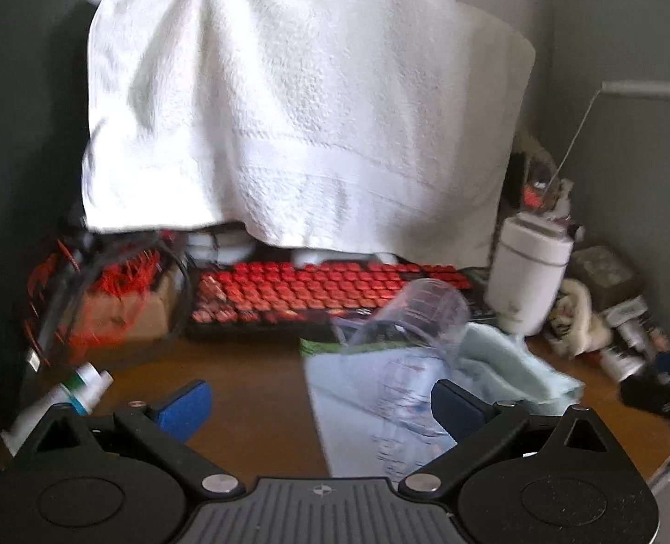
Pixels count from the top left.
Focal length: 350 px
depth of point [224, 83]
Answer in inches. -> Around 12.2 in.
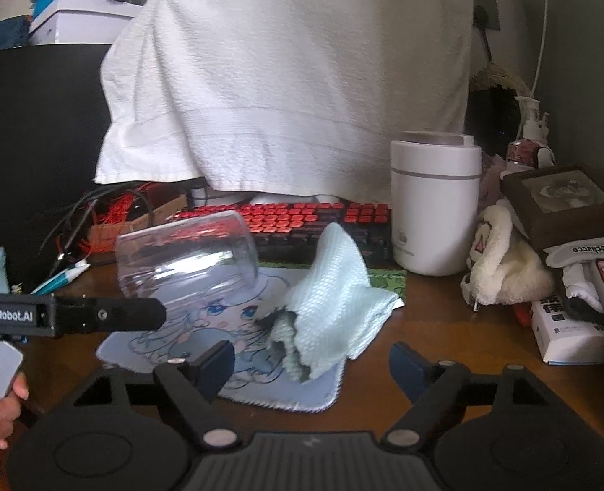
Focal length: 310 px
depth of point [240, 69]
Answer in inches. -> Around 15.7 in.
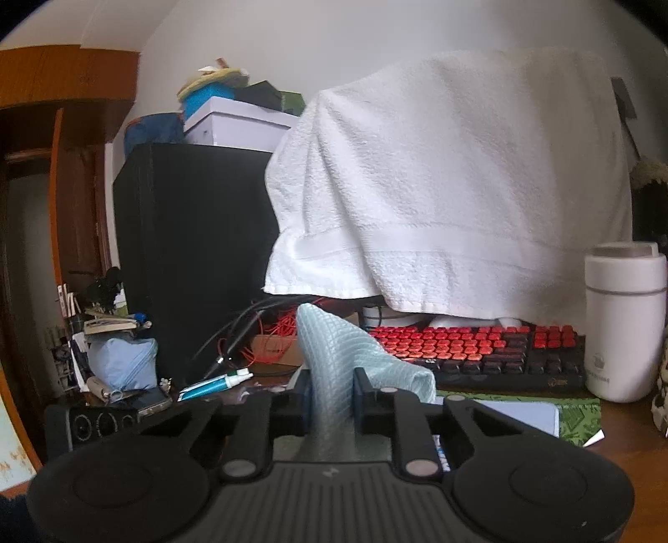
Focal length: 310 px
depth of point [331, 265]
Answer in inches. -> Around 20.8 in.
